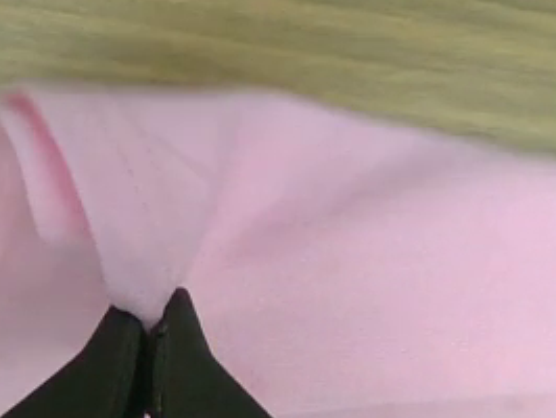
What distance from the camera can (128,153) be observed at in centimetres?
18.2

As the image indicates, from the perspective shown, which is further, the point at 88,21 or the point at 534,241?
the point at 534,241

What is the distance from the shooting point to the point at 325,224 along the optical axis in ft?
0.63

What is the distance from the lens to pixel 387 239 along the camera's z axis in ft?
0.64

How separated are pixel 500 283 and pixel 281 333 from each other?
0.05 metres

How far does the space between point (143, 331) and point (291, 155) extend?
79mm

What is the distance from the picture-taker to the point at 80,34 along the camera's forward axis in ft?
0.58

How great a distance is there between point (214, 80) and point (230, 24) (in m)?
0.01

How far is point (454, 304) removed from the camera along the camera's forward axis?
19.8 centimetres

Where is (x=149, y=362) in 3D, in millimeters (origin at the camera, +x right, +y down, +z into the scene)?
(-17, 20, 108)

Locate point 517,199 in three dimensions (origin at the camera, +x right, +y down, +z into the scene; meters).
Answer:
(0.056, -0.002, 0.199)

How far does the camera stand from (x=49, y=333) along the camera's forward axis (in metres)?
0.18

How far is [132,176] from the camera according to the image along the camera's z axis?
0.597ft

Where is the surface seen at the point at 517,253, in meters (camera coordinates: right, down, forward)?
(0.056, 0.011, 0.199)

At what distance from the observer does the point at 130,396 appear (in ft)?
0.31

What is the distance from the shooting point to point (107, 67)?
179 millimetres

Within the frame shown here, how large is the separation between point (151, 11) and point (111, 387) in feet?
0.35

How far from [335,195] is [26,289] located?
0.242 feet

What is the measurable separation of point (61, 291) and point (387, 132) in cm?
8.3

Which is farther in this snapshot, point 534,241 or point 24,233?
point 534,241
